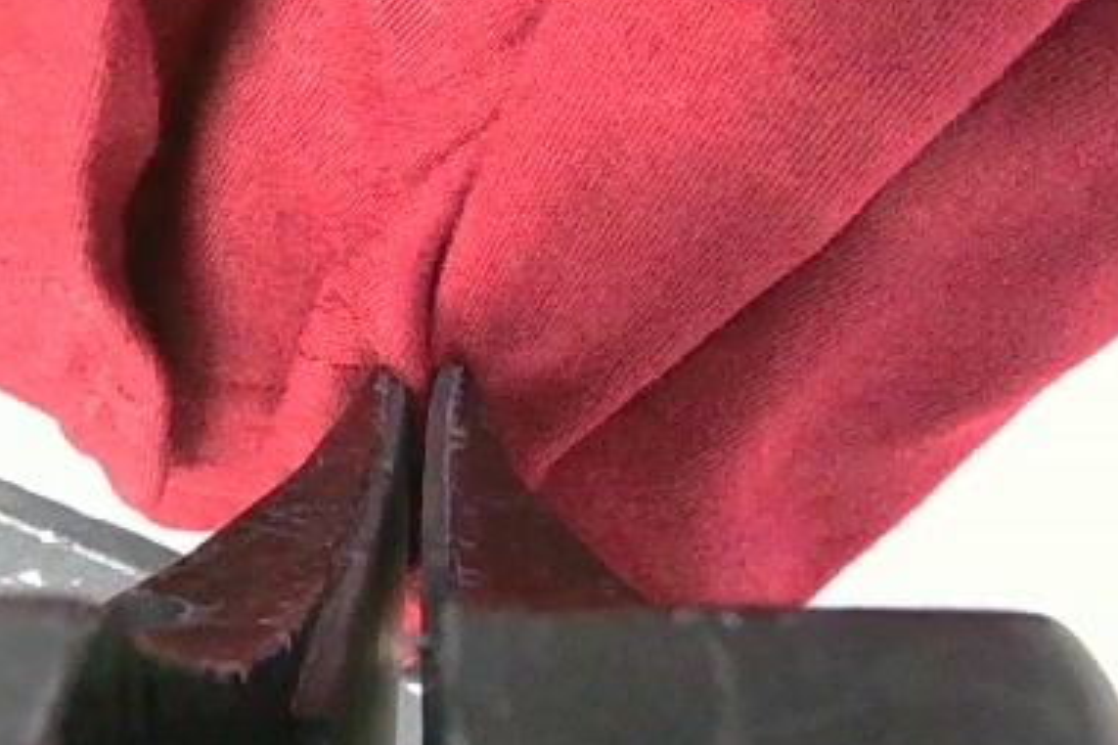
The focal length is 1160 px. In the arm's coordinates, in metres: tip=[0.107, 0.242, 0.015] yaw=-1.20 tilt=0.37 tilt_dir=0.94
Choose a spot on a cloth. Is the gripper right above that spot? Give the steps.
Cloth: pixel (729, 4)
Going straight down, the gripper lands at: (423, 398)
Offset right in the image ≈ 0.032 m
Offset up in the image ≈ 0.058 m
Image right, in the arm's axes = (cos(yaw), sin(yaw)) = (cos(-1.20), sin(-1.20)) = (0.362, -0.932)
Image up, in the arm's axes = (-sin(yaw), cos(yaw)) = (0.932, 0.362)
Move = offset right · image right + offset up · image up = 0.032 · (0.362, -0.932) + 0.058 · (0.932, 0.362) = (0.066, -0.009) m
Goal = tip + move = (0.107, 0.242) + (0.066, -0.009) = (0.173, 0.233) m
Length of the move = √(0.066² + (-0.009)²) = 0.067 m
Lined up (within 0.02 m)? 0.067 ≥ 0.02, so no
